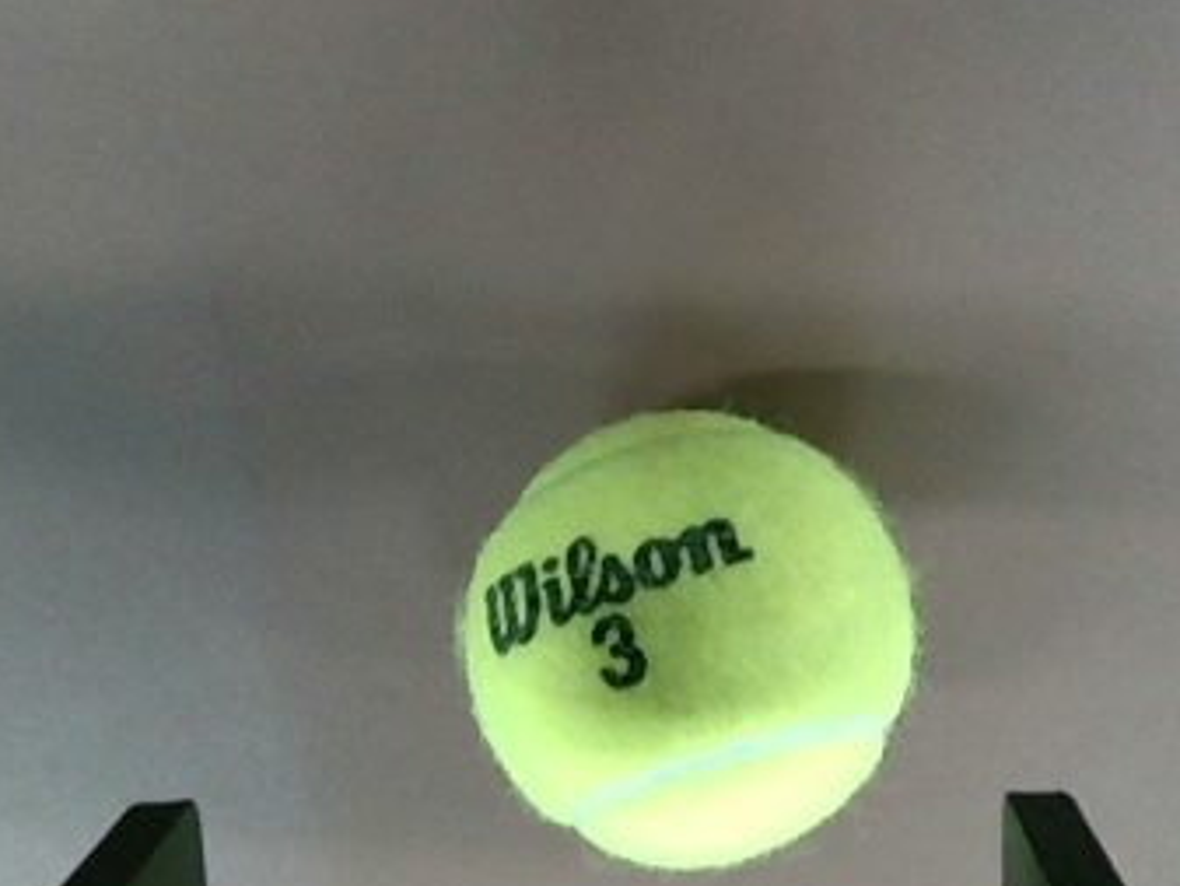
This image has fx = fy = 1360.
- the yellow-green tennis ball width (mm): 64
